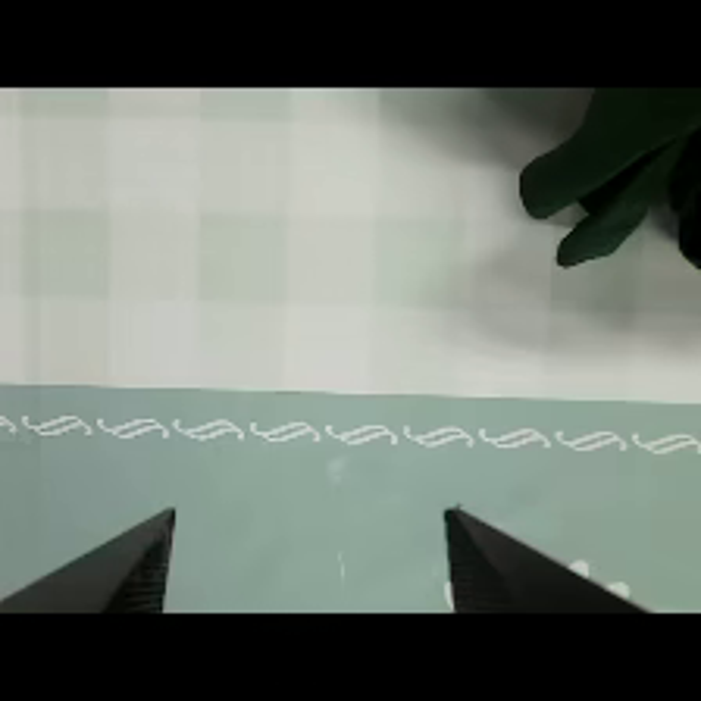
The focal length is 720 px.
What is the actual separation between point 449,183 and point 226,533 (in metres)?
0.197

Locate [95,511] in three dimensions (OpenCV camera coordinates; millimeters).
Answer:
(-102, 59, 349)

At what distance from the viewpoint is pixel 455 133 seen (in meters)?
0.333

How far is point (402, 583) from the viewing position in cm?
34.9

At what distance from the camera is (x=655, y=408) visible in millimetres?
340

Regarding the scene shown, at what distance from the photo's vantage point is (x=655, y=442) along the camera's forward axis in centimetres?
34.1

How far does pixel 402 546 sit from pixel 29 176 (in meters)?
0.250

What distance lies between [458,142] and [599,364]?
123mm

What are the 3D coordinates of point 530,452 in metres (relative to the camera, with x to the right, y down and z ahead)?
(0.108, 0.030, 0.343)

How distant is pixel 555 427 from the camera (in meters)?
0.342

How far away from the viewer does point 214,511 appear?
0.347 metres

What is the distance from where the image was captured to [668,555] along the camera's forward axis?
34.5cm

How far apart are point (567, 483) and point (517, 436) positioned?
1.31 inches

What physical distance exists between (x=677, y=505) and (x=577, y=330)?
9.7cm

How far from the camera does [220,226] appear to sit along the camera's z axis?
13.33 inches

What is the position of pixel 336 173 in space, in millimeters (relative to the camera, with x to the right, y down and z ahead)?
(15, -101, 336)

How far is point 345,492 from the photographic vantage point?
0.346 meters

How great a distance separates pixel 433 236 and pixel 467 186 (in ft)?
0.091
